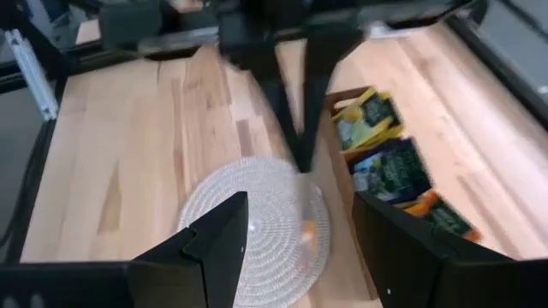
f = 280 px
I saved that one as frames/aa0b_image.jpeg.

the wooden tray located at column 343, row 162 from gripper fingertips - 23.4 cm.
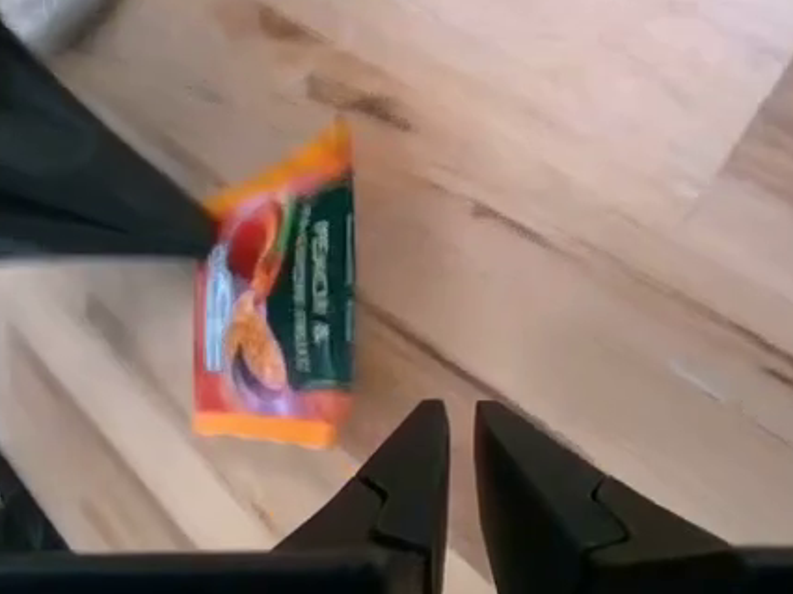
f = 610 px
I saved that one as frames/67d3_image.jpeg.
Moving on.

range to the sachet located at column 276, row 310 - 14.4 cm.
